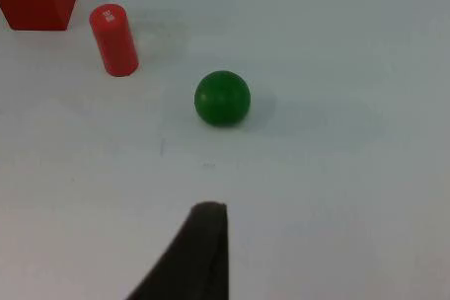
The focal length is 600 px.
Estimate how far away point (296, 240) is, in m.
0.413
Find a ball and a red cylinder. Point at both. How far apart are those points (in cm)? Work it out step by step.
Ball: pixel (222, 95), depth ≈ 45.7 cm
Red cylinder: pixel (109, 19), depth ≈ 47.0 cm
Offset across the image ≈ 10.7 cm
Depth offset = 47.0 − 45.7 = 1.3 cm
Total distance = √(offset across the image² + depth offset²) = √(10.7² + 1.3²) = 10.8 cm
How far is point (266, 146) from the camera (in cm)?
46.4
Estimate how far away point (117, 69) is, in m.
0.506
